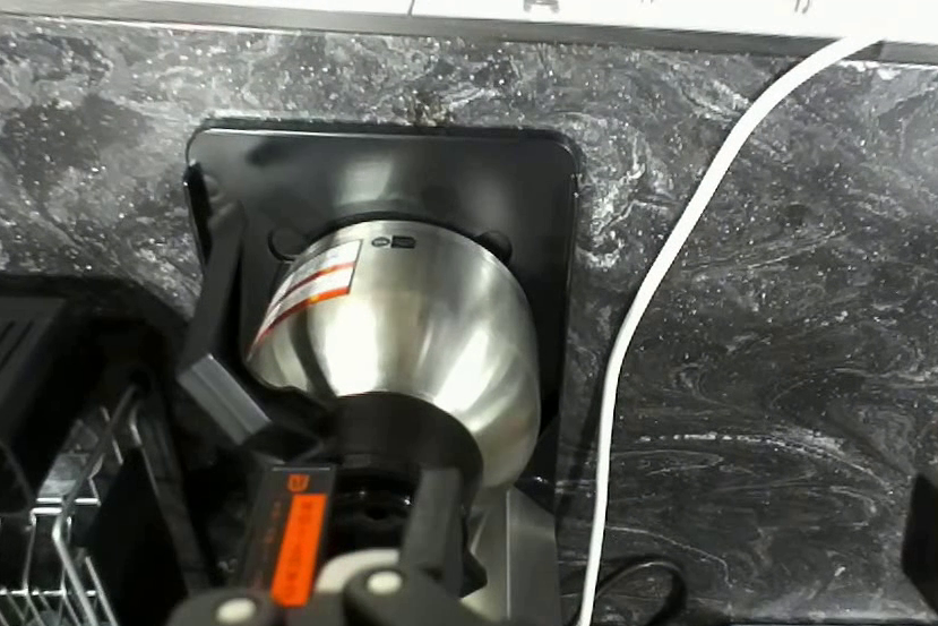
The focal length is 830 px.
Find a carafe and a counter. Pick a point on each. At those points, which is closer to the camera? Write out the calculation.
Carafe: at (411, 328), depth ≈ 42.6 cm
Counter: at (868, 340), depth ≈ 58.1 cm
Compare the depths: 42.6 < 58.1
Answer: carafe
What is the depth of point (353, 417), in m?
0.394
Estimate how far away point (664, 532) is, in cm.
70.9
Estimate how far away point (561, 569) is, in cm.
72.6
